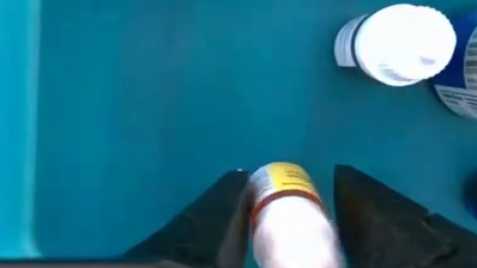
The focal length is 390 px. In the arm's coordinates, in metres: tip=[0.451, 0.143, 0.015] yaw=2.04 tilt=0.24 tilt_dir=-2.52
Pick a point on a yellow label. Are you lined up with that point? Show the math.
Yellow label: at (291, 178)
Where the gripper would land: (292, 179)
Error right in the picture ≈ 0.000 m
Error up in the picture ≈ 0.004 m
Picture right, in the arm's axes = (cos(yaw), sin(yaw)) = (cos(2.04), sin(2.04)) = (-0.452, 0.892)
Picture up, in the arm's axes = (-sin(yaw), cos(yaw)) = (-0.892, -0.452)
Move = error right × picture right + error up × picture up = 0.000 × (-0.452, 0.892) + 0.004 × (-0.892, -0.452) = (-0.004, -0.002) m
Target = tip + move = (0.451, 0.143) + (-0.004, -0.002) = (0.447, 0.141) m
Distance to move = √((-0.004)² + (-0.002)²) = 0.004 m
Lined up (within 0.02 m)? 0.004 < 0.02, so yes
